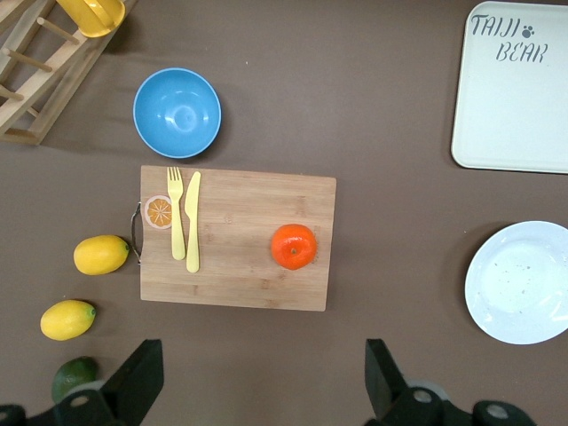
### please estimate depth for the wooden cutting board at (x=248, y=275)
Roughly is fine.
60 cm

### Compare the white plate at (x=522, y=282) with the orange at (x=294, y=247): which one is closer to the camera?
the orange

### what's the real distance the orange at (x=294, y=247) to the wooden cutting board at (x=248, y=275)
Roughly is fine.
11 cm

